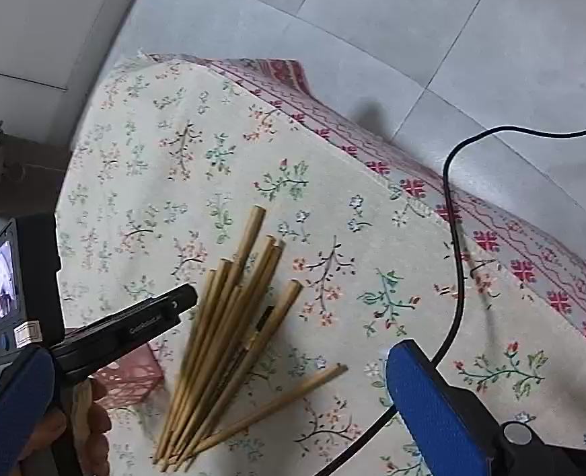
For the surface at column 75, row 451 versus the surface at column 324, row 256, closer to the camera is the surface at column 75, row 451.
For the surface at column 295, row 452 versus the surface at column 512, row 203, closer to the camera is the surface at column 295, row 452.
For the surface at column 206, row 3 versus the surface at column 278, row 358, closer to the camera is the surface at column 278, row 358.
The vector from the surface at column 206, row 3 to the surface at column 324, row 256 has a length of eight hundred three millimetres.
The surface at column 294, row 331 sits two hundred ninety-nine millimetres from the camera.
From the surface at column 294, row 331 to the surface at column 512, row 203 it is three hundred twenty-three millimetres.
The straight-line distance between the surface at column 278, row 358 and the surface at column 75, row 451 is one hundred sixty-two millimetres.
